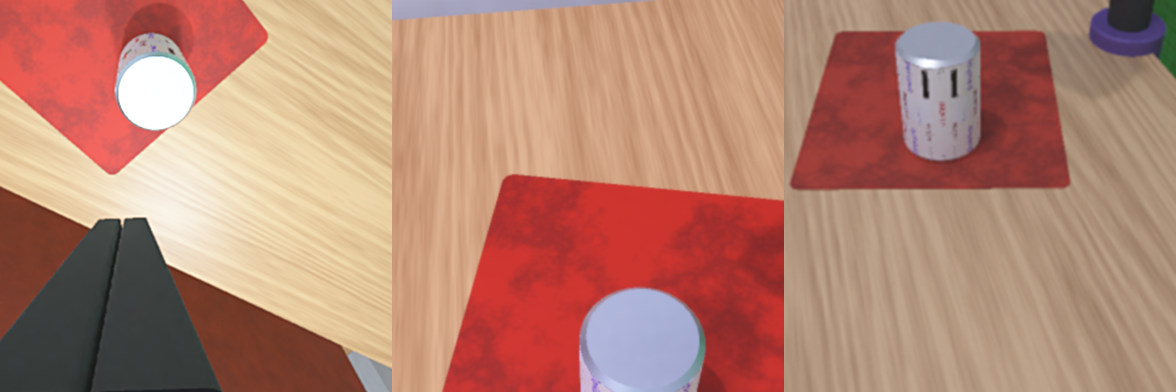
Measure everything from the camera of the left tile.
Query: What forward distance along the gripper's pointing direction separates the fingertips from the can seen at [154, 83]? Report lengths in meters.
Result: around 0.247 m
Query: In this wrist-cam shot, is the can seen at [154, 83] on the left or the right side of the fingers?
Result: right
